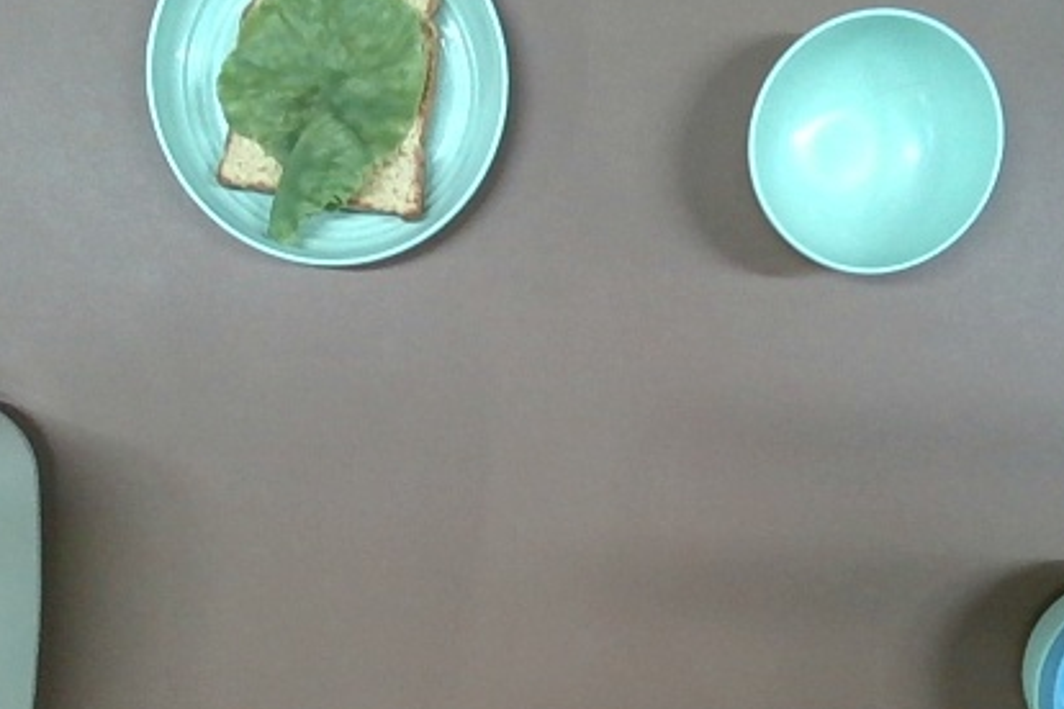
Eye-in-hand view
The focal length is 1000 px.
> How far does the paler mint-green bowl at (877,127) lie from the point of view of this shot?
Roughly 56.0 centimeters
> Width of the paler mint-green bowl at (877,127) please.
Roughly 13.3 centimeters
